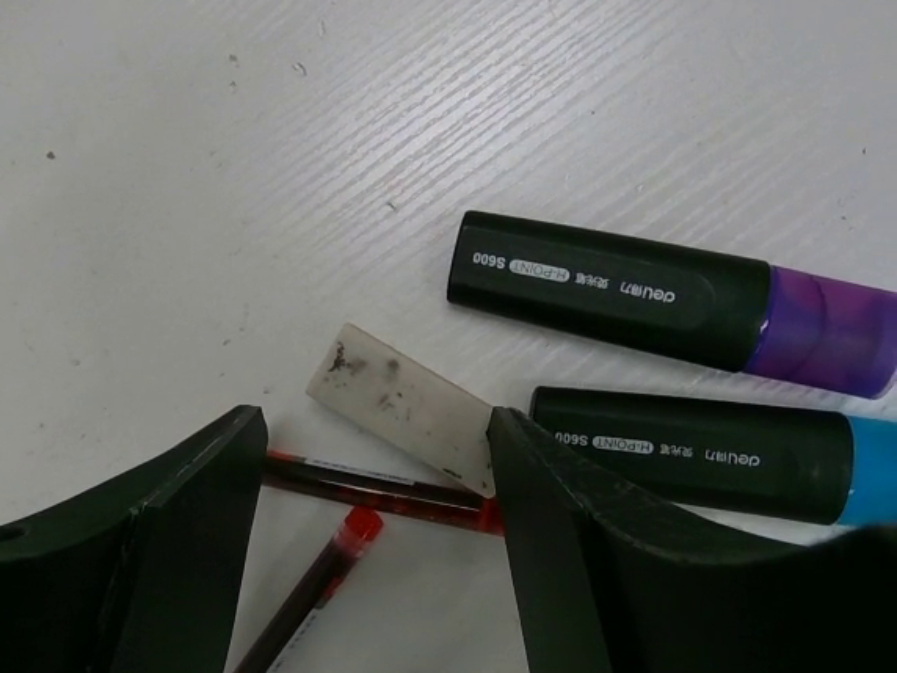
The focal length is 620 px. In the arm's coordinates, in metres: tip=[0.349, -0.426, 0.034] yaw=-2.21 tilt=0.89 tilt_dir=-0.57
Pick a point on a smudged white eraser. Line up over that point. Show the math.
Smudged white eraser: at (403, 405)
Going straight down, the gripper lands at: (378, 417)
Error right in the image ≈ 0.006 m
Error up in the image ≈ 0.003 m
Image right, in the arm's axes = (cos(yaw), sin(yaw)) = (cos(-2.21), sin(-2.21)) = (-0.597, -0.803)
Image up, in the arm's axes = (-sin(yaw), cos(yaw)) = (0.803, -0.597)
Move = error right × image right + error up × image up = 0.006 × (-0.597, -0.803) + 0.003 × (0.803, -0.597) = (-0.001, -0.007) m
New position = tip + move = (0.349, -0.426) + (-0.001, -0.007) = (0.348, -0.433) m
Distance to move = √((-0.001)² + (-0.007)²) = 0.007 m
Already lined up (within 0.02 m)? 0.007 < 0.02, so yes
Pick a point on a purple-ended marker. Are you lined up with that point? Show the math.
Purple-ended marker: at (631, 289)
Going straight down, the gripper lands at: (378, 417)
Error right in the image ≈ 0.060 m
Error up in the image ≈ 0.031 m
Image right, in the arm's axes = (cos(yaw), sin(yaw)) = (cos(-2.21), sin(-2.21)) = (-0.597, -0.803)
Image up, in the arm's axes = (-sin(yaw), cos(yaw)) = (0.803, -0.597)
Move = error right × image right + error up × image up = 0.060 × (-0.597, -0.803) + 0.031 × (0.803, -0.597) = (-0.011, -0.067) m
New position = tip + move = (0.349, -0.426) + (-0.011, -0.067) = (0.338, -0.493) m
Distance to move = √((-0.011)² + (-0.067)²) = 0.068 m
Lined up (within 0.02 m)? 0.068 ≥ 0.02, so no
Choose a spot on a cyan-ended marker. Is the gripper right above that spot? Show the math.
Cyan-ended marker: at (693, 452)
Going straight down, the gripper lands at: (378, 417)
Error right in the image ≈ 0.075 m
Error up in the image ≈ -0.008 m
Image right, in the arm's axes = (cos(yaw), sin(yaw)) = (cos(-2.21), sin(-2.21)) = (-0.597, -0.803)
Image up, in the arm's axes = (-sin(yaw), cos(yaw)) = (0.803, -0.597)
Move = error right × image right + error up × image up = 0.075 × (-0.597, -0.803) + (-0.008) × (0.803, -0.597) = (-0.051, -0.055) m
New position = tip + move = (0.349, -0.426) + (-0.051, -0.055) = (0.298, -0.481) m
Distance to move = √((-0.051)² + (-0.055)²) = 0.075 m
Lined up (within 0.02 m)? 0.075 ≥ 0.02, so no
